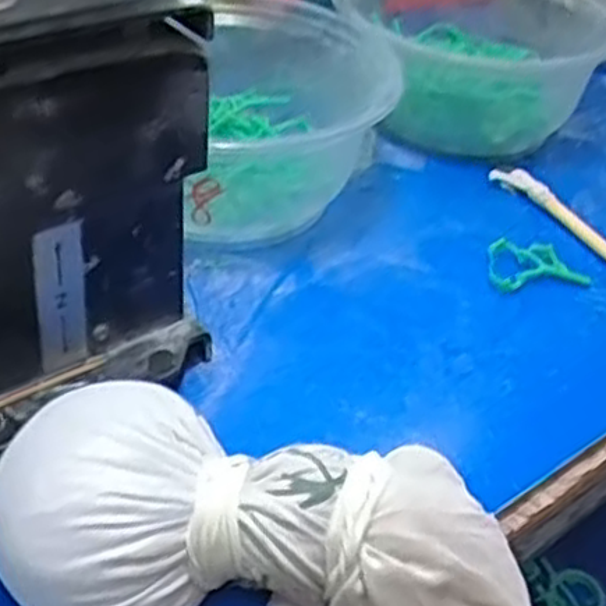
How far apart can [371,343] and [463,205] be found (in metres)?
0.10

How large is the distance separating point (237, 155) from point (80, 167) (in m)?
0.13

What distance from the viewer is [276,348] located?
330mm

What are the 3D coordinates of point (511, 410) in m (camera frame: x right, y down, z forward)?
(0.070, 0.036, 0.317)

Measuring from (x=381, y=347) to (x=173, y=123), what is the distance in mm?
116

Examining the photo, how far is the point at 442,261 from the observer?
37.4 cm

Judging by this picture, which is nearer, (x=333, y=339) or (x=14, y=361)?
(x=14, y=361)

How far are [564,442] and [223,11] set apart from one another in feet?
0.82

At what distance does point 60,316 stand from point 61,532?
0.08 meters

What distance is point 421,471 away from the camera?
0.785 feet

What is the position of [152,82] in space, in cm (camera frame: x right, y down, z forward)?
(-4.0, -5.8, 25.1)

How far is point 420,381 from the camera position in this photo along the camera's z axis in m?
0.32

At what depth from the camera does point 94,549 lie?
0.717 ft

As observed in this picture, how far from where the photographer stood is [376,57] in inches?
15.22

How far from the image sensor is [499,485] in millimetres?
293

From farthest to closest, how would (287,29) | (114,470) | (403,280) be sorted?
(287,29), (403,280), (114,470)

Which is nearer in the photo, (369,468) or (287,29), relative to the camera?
(369,468)

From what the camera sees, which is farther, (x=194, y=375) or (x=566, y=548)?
(x=566, y=548)

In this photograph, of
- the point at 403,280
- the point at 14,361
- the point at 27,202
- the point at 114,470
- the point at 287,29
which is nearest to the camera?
the point at 114,470

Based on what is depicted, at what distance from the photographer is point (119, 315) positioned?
0.971 feet

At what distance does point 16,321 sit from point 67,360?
26 millimetres

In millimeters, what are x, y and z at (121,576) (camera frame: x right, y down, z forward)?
(-42, 64, 221)

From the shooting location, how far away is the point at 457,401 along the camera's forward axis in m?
0.32
